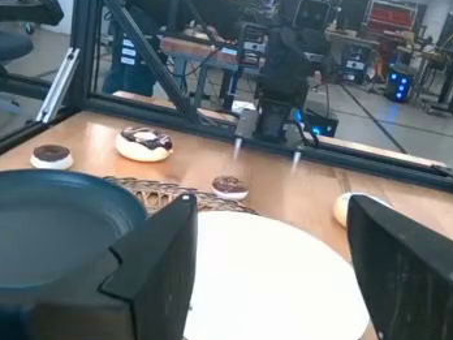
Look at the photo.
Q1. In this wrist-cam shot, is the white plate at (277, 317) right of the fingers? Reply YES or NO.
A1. YES.

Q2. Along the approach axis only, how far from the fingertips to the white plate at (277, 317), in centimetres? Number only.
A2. 18.1

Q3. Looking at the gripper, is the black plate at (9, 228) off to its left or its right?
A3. left

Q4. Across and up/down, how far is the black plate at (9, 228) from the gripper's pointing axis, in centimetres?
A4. left by 21.0 / down by 14.4

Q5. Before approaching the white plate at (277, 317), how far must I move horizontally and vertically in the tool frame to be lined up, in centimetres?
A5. right by 2.9 / down by 19.4

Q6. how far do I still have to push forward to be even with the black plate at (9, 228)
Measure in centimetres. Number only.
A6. 23.6

